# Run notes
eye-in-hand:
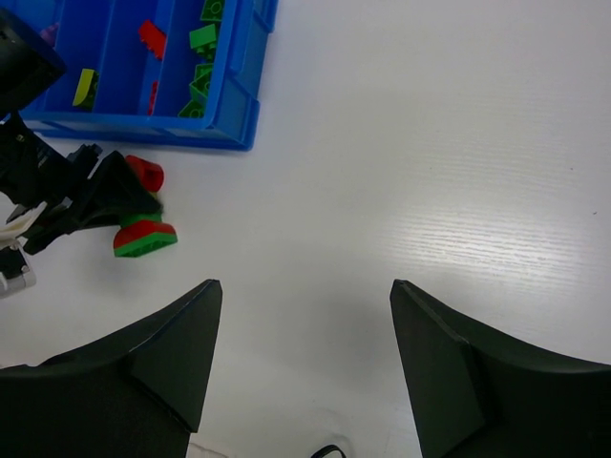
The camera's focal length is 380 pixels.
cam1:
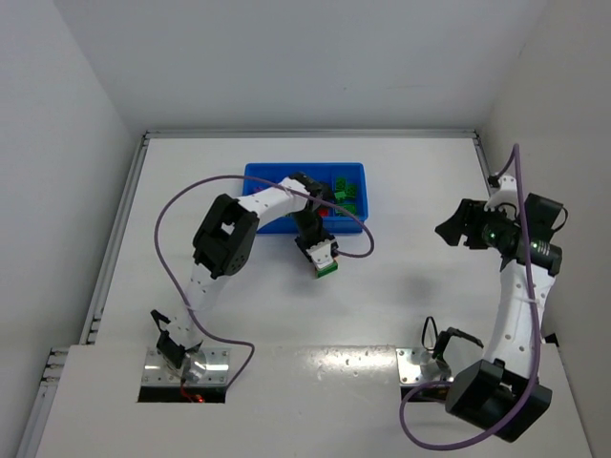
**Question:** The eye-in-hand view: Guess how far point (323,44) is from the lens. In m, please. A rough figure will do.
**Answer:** 0.39 m.

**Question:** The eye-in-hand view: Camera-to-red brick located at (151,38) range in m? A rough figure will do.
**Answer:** 0.42 m.

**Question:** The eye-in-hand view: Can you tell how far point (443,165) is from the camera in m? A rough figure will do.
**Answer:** 0.34 m.

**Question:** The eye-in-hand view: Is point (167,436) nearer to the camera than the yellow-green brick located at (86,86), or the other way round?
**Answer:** Point (167,436).

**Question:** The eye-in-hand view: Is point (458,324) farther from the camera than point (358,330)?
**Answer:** Nope.

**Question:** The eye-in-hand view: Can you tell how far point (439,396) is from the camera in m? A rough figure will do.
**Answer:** 0.10 m.

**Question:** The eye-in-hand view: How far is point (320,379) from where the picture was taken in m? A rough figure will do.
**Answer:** 0.36 m.

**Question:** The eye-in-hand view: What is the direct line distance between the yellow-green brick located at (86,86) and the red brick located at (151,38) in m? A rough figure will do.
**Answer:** 0.10 m.

